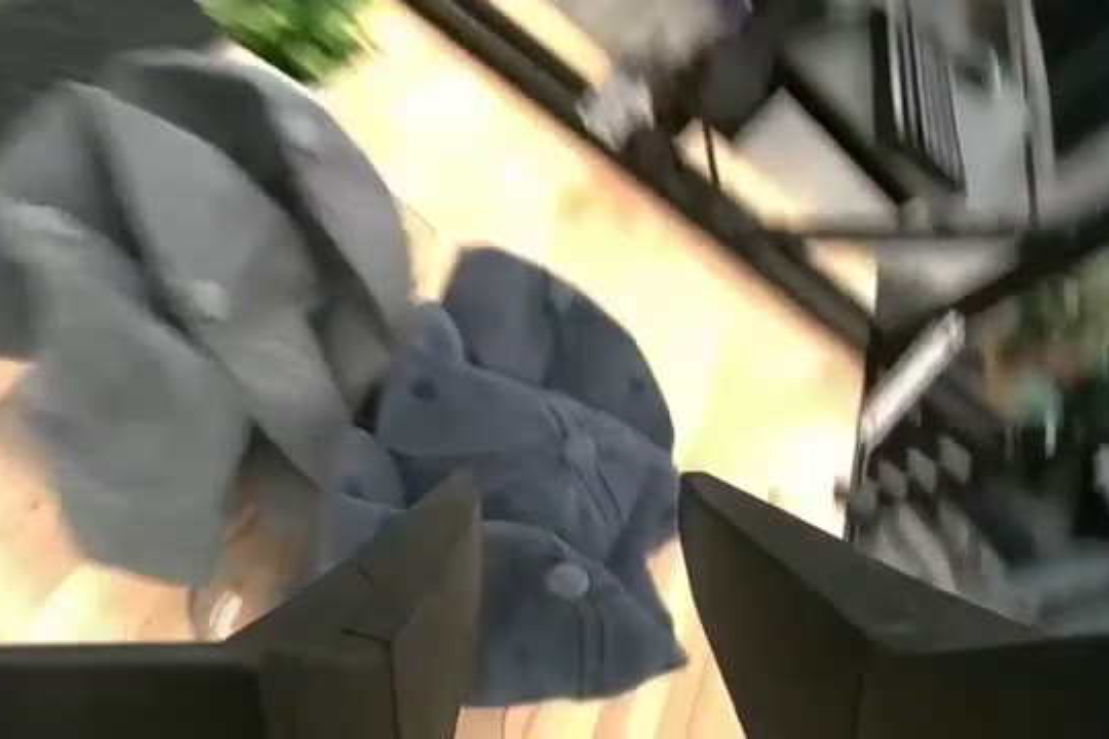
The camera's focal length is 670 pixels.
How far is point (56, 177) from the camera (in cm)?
25.9
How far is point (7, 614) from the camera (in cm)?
34.1
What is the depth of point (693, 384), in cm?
63.1
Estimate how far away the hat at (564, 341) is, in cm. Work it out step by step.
True size ~ 13.0 cm
Edges: (445, 288), (656, 382)
Apparent size = sqrt((656 - 445)**2 + (382 - 288)**2) = 231 px
Depth = focal length * true size / apparent size = 670 * 13.0 / 231 = 37.7 cm
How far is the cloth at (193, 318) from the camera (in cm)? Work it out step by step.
True size ~ 18.1 cm
Edges: (10, 134), (336, 462)
Apparent size = sqrt((336 - 10)**2 + (462 - 134)**2) = 462 px
Depth = focal length * true size / apparent size = 670 * 18.1 / 462 = 26.2 cm
